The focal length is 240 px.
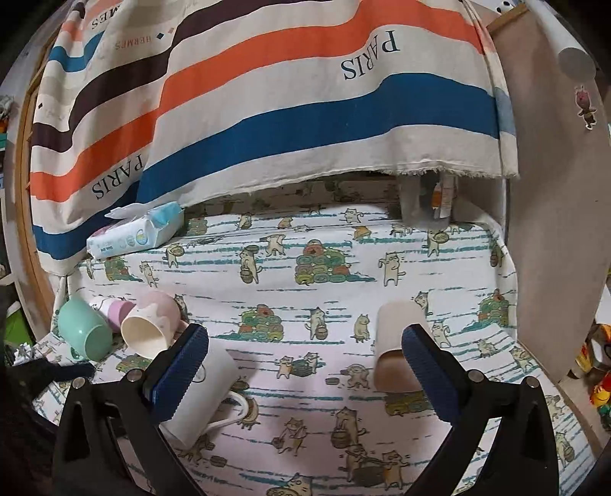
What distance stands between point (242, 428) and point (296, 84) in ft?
1.409

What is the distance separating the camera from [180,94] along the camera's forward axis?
0.905 feet

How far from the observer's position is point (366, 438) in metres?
0.168

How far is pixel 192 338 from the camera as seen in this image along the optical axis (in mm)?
92

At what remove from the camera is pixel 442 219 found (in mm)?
279

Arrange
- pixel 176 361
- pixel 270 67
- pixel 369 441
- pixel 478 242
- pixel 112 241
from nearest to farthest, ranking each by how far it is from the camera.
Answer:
pixel 176 361
pixel 369 441
pixel 270 67
pixel 478 242
pixel 112 241

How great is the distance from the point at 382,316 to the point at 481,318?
0.198 metres

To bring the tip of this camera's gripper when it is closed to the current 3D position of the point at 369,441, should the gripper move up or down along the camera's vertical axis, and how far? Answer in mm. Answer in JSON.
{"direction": "down", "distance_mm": 137}

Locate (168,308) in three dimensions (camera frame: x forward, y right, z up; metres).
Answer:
(0.322, -0.219, -0.082)

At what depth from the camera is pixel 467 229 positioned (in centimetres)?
28.8

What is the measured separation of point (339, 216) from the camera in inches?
14.97

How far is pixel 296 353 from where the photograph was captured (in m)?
0.308

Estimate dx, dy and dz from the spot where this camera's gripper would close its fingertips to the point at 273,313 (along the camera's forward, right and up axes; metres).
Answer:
(0.220, -0.049, -0.048)

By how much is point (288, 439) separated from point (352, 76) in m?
0.451

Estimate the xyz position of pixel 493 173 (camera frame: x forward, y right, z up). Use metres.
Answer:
(0.204, 0.230, 0.102)

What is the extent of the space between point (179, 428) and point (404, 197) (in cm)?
37.7

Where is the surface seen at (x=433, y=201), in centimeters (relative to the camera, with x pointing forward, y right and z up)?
(26.7, 16.7, 7.3)

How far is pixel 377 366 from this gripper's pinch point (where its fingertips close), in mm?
135

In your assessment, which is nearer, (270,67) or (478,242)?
(270,67)

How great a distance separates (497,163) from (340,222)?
0.823ft

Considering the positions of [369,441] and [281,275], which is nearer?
[369,441]

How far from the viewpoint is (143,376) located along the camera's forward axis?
0.061 metres

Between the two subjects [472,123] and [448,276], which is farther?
[448,276]

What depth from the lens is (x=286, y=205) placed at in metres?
0.444

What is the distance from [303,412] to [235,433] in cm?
7.6

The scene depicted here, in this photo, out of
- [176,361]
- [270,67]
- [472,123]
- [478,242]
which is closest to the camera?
[176,361]

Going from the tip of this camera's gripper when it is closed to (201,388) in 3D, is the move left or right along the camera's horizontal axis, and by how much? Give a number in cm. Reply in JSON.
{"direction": "left", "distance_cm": 10.3}
